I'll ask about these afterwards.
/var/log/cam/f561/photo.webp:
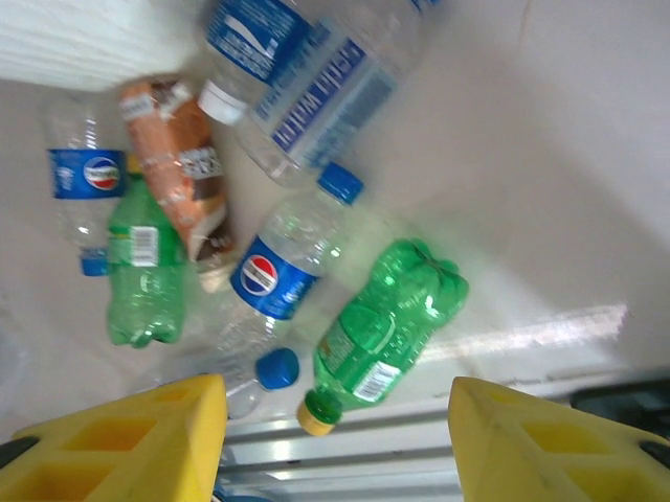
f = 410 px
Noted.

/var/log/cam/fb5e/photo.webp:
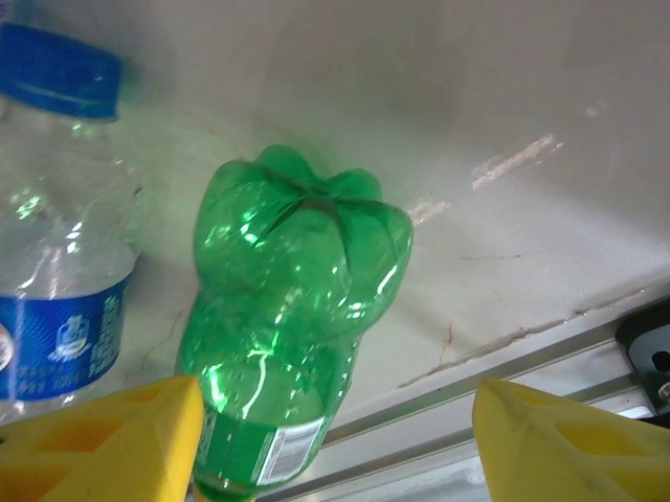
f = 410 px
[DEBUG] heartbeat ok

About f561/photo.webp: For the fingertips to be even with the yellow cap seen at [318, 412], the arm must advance 14.3 centimetres.
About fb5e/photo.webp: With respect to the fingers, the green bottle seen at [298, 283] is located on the left.
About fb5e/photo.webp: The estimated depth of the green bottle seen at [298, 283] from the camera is 10.6 centimetres.
